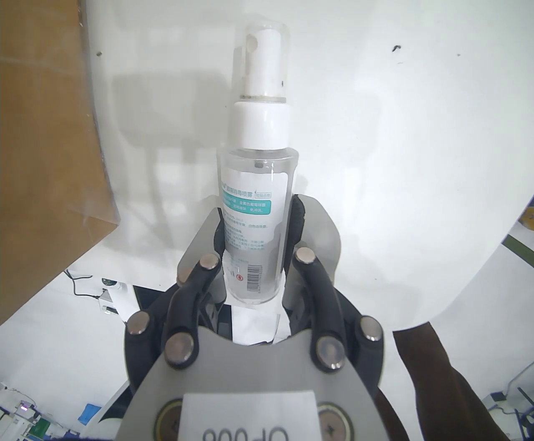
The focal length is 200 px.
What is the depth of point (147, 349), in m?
0.061
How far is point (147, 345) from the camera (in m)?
0.061
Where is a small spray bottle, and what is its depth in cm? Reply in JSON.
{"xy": [256, 163], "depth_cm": 8.3}
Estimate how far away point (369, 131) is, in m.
0.110
